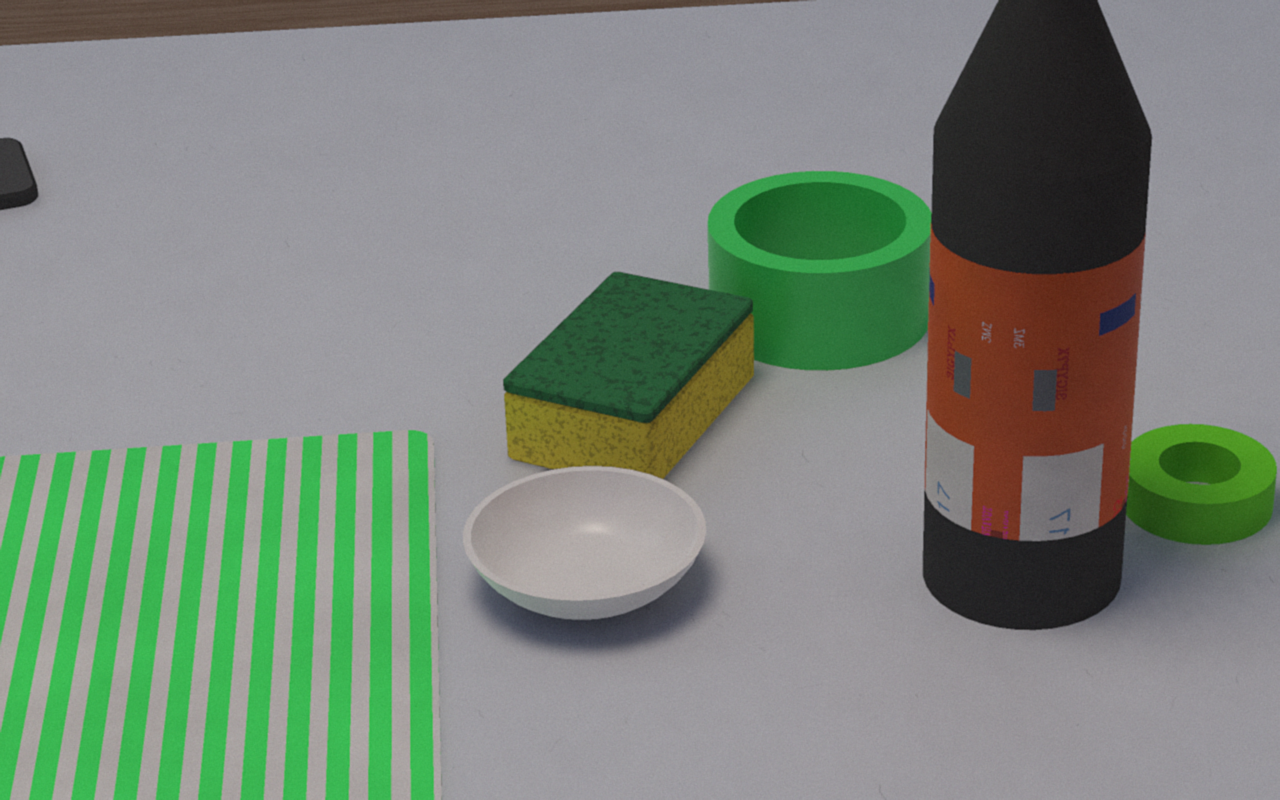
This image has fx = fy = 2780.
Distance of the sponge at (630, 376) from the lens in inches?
Depth: 44.4 inches.
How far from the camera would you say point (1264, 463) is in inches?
Looks like 43.0 inches.
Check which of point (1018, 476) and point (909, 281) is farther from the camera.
That would be point (909, 281).
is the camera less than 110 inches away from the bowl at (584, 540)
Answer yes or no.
Yes
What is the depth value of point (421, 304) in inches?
I'd estimate 49.9 inches.
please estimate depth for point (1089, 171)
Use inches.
Its depth is about 37.0 inches.
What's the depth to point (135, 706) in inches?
I'd estimate 39.6 inches.
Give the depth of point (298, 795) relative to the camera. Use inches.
Estimated at 37.8 inches.
